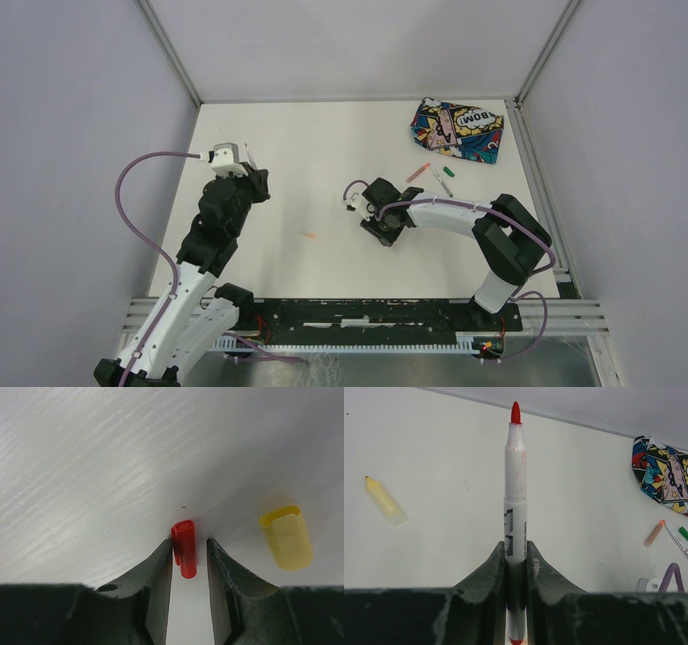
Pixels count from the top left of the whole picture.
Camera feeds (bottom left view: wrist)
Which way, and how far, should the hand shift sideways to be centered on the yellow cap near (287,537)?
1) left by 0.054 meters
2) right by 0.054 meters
2)

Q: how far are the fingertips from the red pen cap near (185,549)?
0.007 meters

